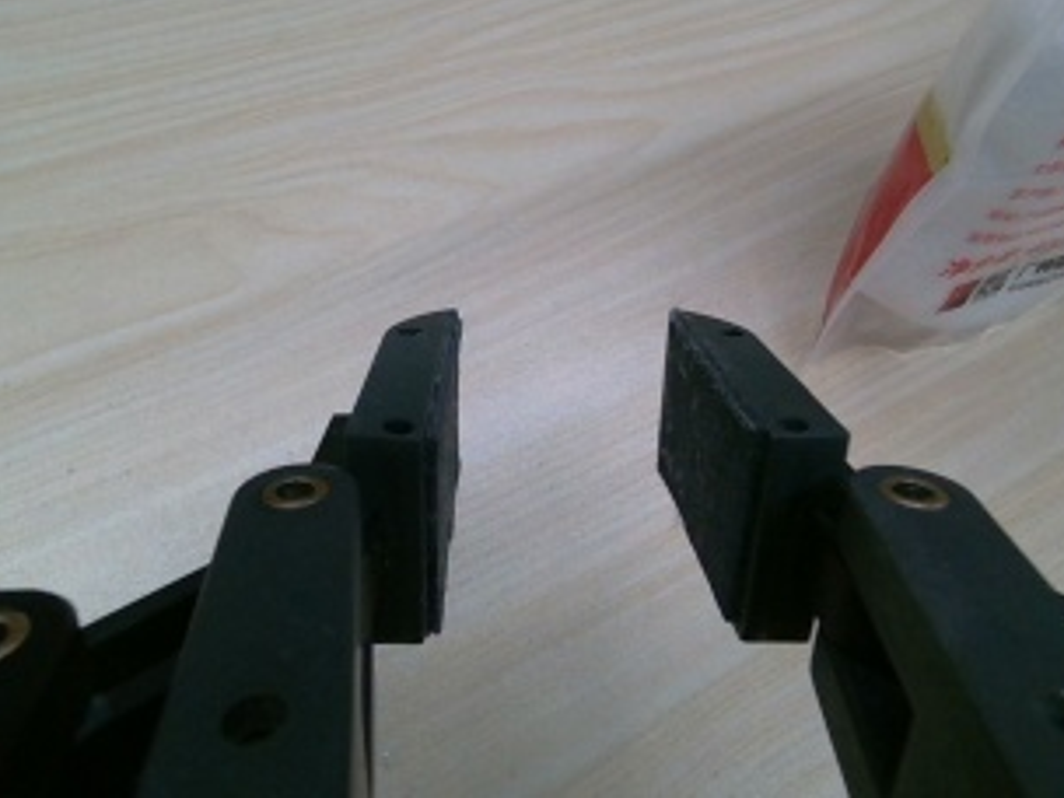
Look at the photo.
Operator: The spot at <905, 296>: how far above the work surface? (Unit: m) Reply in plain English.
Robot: Measured up from the work surface, the spot at <905, 296> is at 0.025 metres.
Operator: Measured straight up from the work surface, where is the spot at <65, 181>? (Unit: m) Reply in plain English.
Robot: The spot at <65, 181> is 0.000 metres above the work surface.
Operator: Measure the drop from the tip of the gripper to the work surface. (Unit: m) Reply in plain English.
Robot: To bring its tips level with the work surface, the hand must descend 0.044 metres.
